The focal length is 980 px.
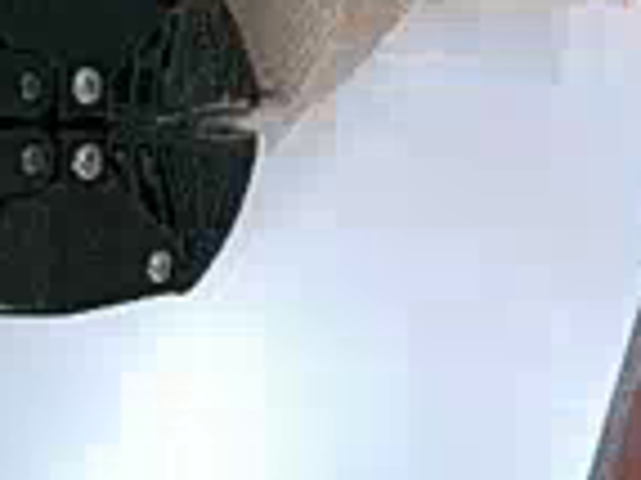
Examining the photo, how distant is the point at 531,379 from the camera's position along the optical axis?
446mm

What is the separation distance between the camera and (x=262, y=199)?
331 millimetres

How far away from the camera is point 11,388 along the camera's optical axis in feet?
0.982

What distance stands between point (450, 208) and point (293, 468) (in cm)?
11.0

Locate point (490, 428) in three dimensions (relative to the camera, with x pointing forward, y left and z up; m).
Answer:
(0.438, -0.075, -0.083)

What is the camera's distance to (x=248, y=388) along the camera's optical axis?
349mm

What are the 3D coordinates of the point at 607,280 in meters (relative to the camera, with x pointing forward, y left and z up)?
(0.466, -0.139, -0.021)

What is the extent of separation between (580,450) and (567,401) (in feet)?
0.113

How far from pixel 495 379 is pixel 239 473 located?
125 millimetres

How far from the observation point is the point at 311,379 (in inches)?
14.39

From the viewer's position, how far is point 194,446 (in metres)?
0.342

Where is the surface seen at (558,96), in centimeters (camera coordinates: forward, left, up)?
(41.0, -10.1, 6.1)

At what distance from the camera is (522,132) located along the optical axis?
1.318 ft

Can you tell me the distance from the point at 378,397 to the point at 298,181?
9.8 centimetres

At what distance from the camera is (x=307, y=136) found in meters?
0.336

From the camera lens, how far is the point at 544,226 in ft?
1.396

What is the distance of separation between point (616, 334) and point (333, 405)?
178mm
